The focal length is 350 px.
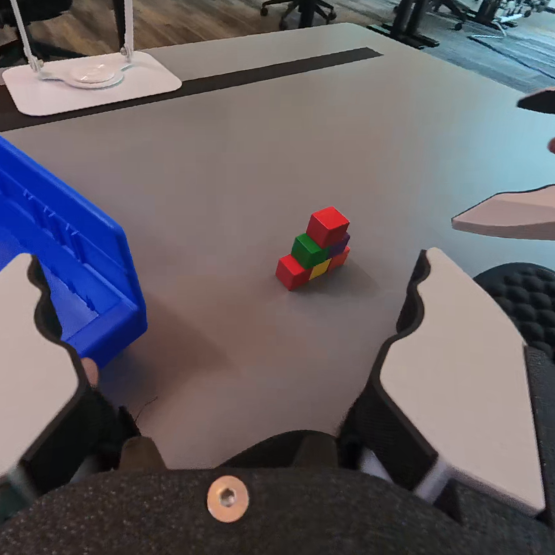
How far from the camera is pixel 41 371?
6.8 cm

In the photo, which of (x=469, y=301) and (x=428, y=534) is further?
(x=469, y=301)

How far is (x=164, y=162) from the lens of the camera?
365mm

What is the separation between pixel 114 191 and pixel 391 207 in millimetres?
285

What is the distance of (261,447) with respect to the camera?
0.202 m

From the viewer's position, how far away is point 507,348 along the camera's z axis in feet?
0.284

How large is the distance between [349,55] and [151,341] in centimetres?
66.1

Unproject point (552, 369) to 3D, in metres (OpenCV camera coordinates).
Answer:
(0.056, 0.019, 0.083)

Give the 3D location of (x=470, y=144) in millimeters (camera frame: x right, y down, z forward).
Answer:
(245, -177, 489)

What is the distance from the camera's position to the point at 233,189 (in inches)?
13.94

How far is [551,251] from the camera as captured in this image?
1.212 feet

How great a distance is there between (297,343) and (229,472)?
0.672 feet

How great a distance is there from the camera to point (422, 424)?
2.72 inches

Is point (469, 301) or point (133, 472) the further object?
point (469, 301)

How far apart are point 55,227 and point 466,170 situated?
448 mm

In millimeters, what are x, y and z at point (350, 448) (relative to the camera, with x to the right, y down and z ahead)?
(38, 97, 214)

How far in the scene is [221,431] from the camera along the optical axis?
21.1 centimetres

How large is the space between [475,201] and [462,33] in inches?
150.74

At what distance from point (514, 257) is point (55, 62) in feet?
2.115

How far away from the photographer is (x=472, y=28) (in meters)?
3.420
